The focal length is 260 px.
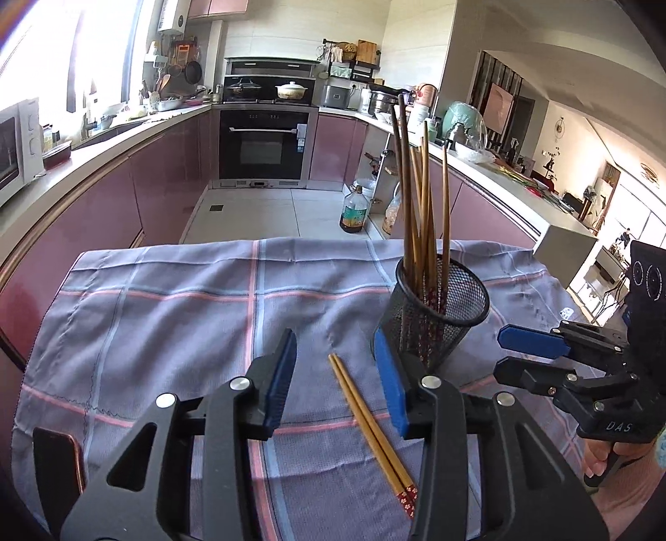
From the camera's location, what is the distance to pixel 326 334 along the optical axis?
25.2 cm

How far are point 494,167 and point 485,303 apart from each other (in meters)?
1.200

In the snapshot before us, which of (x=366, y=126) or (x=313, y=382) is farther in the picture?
(x=366, y=126)

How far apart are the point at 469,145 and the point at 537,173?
6.017ft

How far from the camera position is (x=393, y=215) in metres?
1.547

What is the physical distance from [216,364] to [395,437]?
0.168 m

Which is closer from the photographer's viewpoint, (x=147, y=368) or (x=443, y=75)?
(x=147, y=368)

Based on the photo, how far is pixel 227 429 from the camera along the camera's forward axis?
5.5 cm

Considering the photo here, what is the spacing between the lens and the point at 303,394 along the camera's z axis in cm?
19.9

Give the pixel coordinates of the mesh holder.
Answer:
[454,308]

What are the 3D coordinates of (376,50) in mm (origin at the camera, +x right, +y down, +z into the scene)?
(424, -2244, 1884)

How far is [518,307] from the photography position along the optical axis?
1.108ft

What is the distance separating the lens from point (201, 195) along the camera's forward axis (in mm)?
1813

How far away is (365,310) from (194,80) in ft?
8.689

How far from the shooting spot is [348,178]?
2.239m

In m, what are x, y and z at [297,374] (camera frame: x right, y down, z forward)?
(-0.033, 0.093, 0.213)

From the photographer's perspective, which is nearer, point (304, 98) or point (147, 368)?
point (147, 368)

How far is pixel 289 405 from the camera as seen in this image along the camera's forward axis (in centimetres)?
18.7
